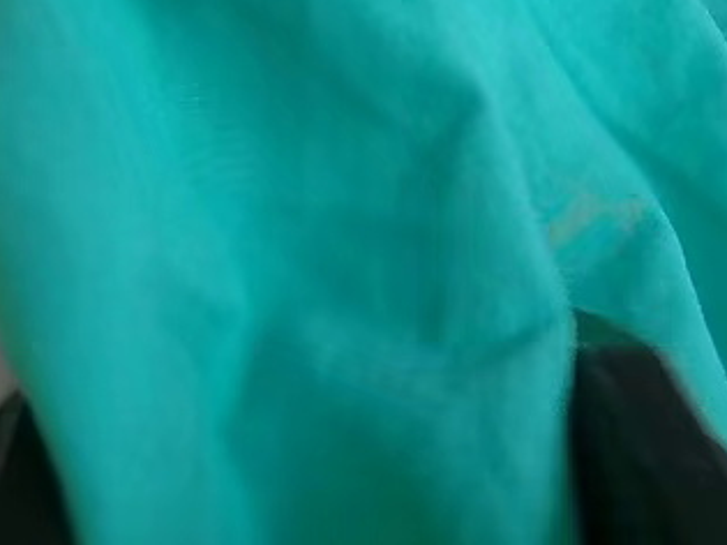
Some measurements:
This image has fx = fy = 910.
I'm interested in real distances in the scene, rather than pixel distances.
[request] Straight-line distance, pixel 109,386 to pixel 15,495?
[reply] ~11 mm
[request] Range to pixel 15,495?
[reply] ~63 mm
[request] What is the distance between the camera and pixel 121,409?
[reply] ~68 mm
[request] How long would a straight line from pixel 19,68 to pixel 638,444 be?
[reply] ~60 mm
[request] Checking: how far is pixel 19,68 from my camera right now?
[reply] ~79 mm
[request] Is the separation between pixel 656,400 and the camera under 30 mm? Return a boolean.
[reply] false
